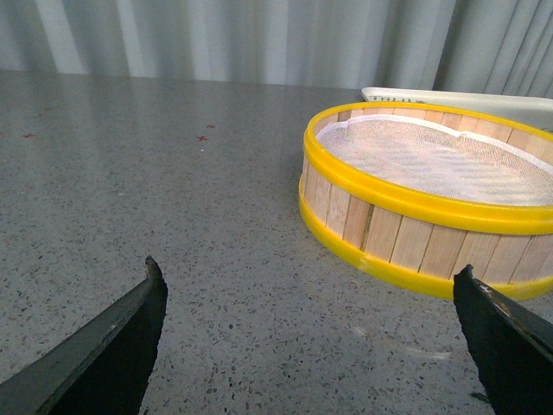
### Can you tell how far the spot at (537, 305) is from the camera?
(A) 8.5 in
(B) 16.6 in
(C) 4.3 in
A

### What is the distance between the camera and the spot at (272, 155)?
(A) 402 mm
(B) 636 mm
A

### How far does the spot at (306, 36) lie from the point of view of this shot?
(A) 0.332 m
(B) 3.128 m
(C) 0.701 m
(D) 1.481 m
C

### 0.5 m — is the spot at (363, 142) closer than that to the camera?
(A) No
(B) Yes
B

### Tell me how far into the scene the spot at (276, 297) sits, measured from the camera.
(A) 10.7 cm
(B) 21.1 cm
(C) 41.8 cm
B

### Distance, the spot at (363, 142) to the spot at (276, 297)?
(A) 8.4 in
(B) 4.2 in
A

